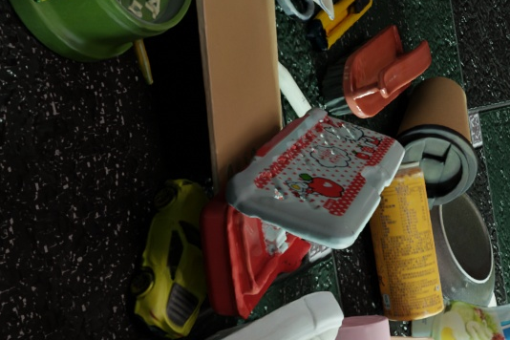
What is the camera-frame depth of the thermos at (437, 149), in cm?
90.9
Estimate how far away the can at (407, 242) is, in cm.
83.1
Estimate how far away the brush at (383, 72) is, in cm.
81.2
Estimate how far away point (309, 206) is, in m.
0.531
